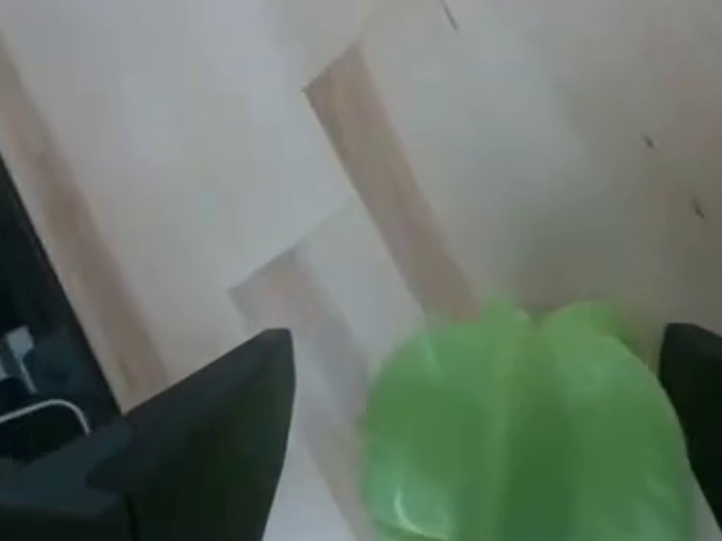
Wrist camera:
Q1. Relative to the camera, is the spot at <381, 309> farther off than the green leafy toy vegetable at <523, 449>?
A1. yes

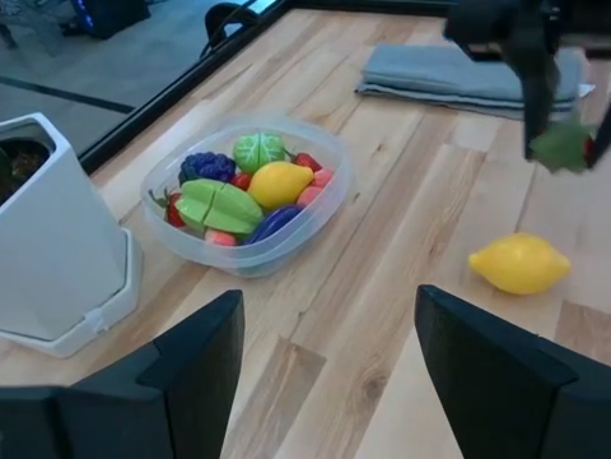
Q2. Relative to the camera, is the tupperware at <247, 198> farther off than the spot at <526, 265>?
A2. yes

